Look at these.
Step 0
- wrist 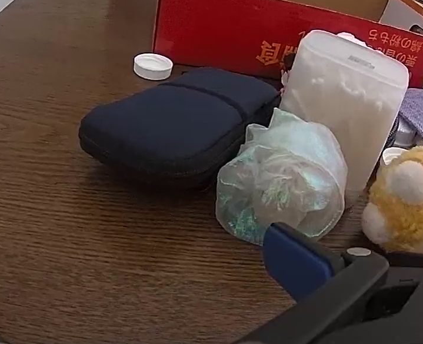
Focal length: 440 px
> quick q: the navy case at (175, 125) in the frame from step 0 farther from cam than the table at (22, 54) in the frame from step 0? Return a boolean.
false
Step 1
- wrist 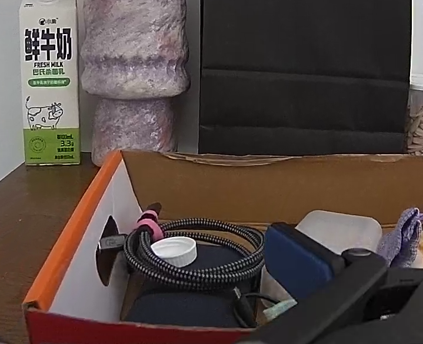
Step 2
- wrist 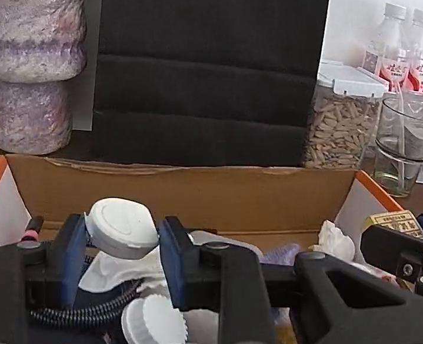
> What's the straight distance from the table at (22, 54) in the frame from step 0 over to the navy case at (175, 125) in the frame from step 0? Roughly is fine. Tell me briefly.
Looks like 185mm.
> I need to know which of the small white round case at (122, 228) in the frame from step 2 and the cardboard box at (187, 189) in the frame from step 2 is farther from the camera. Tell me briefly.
My answer is the cardboard box.
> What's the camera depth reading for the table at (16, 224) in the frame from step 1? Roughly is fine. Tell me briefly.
The depth is 371mm.
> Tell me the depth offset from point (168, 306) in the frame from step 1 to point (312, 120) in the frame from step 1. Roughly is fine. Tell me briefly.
Looks like 276mm.
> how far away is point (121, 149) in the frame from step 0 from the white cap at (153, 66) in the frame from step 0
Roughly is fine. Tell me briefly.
Roughly 145mm.
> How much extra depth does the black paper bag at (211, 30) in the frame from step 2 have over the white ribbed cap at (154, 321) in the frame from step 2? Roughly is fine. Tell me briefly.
Around 225mm, I think.
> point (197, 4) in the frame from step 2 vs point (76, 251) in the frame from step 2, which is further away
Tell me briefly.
Point (197, 4) in the frame from step 2 is further away.
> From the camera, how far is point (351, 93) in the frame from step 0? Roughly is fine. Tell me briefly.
Approximately 215mm.
